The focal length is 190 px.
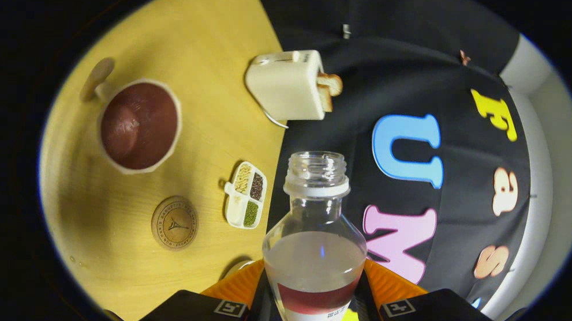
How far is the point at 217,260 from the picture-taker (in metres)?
0.327

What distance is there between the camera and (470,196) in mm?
464

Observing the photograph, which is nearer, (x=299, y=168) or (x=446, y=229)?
(x=299, y=168)

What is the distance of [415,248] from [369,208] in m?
0.254

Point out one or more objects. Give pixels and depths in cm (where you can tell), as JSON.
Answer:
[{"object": "small divided dish", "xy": [246, 195], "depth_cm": 45.6}, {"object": "bottle", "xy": [315, 253], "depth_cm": 8.1}, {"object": "white toaster", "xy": [288, 84], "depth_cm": 38.4}, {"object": "cup", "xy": [139, 125]}, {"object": "counter", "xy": [115, 253]}, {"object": "round coaster", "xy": [174, 222], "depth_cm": 24.9}]

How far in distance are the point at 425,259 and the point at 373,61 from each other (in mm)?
1060

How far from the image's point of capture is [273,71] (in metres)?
0.376

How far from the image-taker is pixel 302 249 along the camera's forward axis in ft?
0.275

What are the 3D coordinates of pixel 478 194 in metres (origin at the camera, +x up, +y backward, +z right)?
(-0.132, -0.452, 0.767)

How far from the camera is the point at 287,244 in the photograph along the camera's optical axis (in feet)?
0.290

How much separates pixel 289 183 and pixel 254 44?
1.960ft

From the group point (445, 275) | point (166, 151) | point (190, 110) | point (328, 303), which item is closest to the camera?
point (328, 303)

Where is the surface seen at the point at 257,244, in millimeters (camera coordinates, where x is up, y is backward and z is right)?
(-286, -519, -97)

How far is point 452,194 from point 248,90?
81.0 centimetres

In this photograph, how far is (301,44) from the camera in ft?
2.888

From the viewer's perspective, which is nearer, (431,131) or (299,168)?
(299,168)

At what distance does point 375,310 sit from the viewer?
53mm

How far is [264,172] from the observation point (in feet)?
1.991
